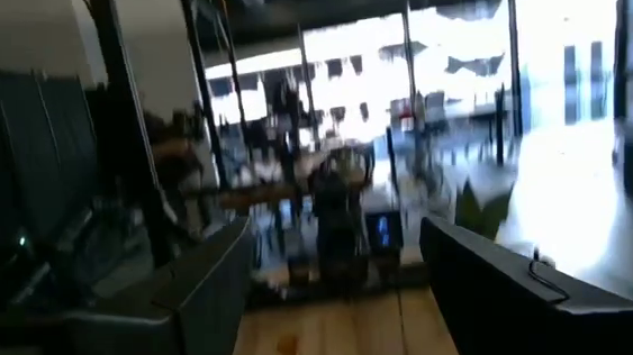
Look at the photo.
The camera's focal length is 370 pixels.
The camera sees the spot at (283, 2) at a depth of 364 cm.
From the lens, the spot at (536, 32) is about 365 cm away.
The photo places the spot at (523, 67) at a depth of 372 cm.
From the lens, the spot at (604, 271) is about 206 cm away.
